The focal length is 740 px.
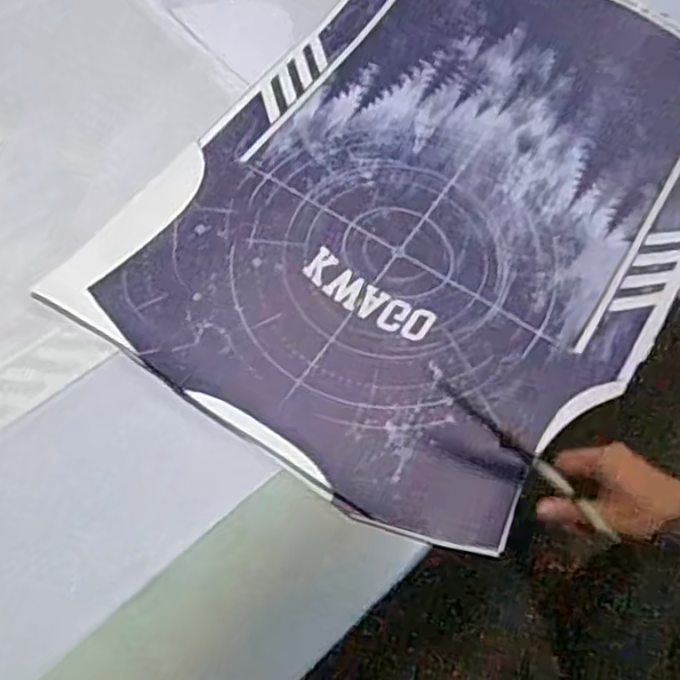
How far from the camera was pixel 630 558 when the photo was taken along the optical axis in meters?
0.60

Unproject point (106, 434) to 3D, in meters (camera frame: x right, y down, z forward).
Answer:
(-0.207, 0.084, 0.673)

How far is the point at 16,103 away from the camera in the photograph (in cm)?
83.1

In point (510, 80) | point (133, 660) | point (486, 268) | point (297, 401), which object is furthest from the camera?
point (510, 80)

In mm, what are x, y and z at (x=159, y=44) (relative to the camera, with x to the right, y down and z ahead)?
(-207, -342, 849)

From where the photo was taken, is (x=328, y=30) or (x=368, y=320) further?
(x=328, y=30)

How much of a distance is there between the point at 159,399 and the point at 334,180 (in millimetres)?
294

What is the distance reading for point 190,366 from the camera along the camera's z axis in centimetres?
67.9

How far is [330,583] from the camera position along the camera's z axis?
630 millimetres

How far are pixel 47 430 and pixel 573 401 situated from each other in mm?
474

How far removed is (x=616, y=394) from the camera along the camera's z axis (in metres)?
0.68

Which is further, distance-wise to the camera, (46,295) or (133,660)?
(46,295)

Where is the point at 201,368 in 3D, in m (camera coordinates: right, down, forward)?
(-0.125, 0.025, 0.679)

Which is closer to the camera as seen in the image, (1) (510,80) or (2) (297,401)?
(2) (297,401)

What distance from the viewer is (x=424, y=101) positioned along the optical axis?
2.725 ft

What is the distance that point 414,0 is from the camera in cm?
87.7

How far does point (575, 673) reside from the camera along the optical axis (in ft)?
1.94

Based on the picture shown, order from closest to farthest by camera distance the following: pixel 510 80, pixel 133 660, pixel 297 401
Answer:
pixel 133 660
pixel 297 401
pixel 510 80

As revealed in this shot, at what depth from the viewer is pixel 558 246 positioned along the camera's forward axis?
2.462 ft

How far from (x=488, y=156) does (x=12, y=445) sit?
55.8 centimetres

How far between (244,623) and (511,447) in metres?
0.27

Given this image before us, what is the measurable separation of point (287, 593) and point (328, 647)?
0.06m

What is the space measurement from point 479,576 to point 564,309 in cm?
27.2
